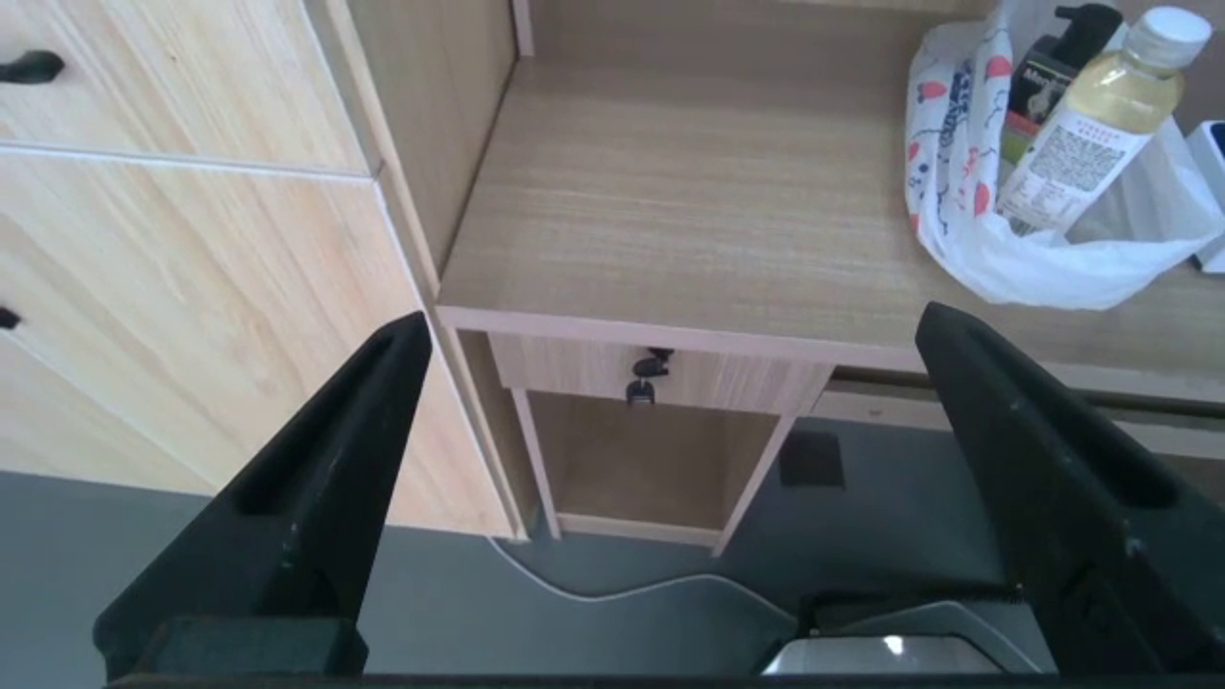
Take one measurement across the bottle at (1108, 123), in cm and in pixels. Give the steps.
Actual span ≈ 6.1 cm
Endpoints: (1068, 90), (1140, 150)
Span in the image = √((1140 − 1068)² + (150 − 90)²) = 94 px
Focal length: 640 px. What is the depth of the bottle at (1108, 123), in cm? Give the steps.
Depth = focal length × actual span ÷ span in the image = 640 × 6.1 ÷ 94 = 41.5 cm
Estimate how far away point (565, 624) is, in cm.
103.0
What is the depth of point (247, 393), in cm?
67.2
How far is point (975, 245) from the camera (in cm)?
44.0
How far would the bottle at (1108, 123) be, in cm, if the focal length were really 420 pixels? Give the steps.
Depth = focal length × actual span ÷ span in the image = 420 × 6.1 ÷ 94 = 27.3 cm
